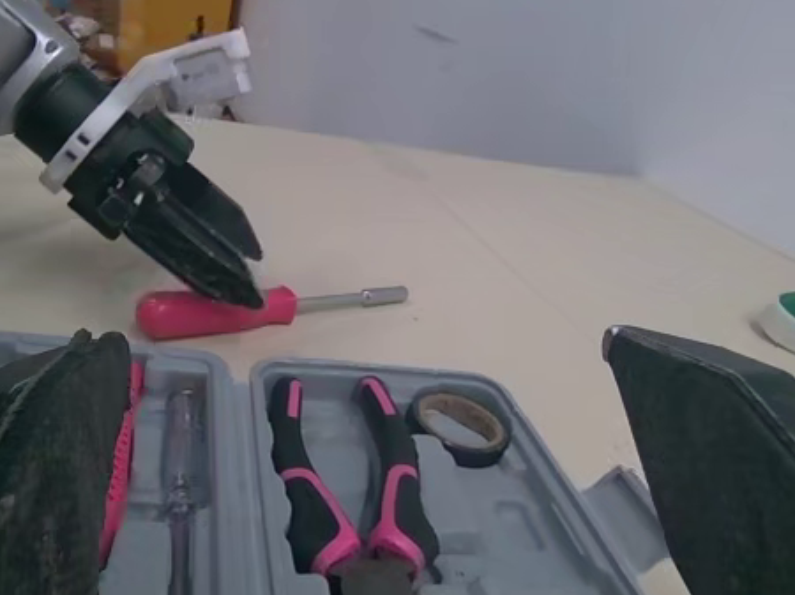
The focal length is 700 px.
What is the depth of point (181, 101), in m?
0.322
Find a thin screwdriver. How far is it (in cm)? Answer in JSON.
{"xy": [170, 315], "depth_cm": 32.4}
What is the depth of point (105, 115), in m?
0.306
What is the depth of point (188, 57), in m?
0.312
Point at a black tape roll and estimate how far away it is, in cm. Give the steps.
Location: (492, 426)
Edge pixels: (411, 403), (503, 451)
Apparent size = √((503 - 411)² + (451 - 403)²) = 104 px
True size ≈ 4.3 cm
Distance from the camera = focal length × true size / apparent size = 700 × 4.3 / 104 = 28.9 cm
